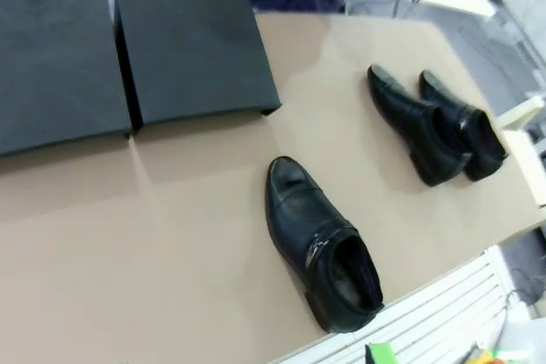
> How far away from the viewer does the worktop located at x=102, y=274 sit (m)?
0.511m
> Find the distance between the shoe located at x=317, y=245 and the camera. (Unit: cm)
53.3cm
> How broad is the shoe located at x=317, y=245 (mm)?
105mm
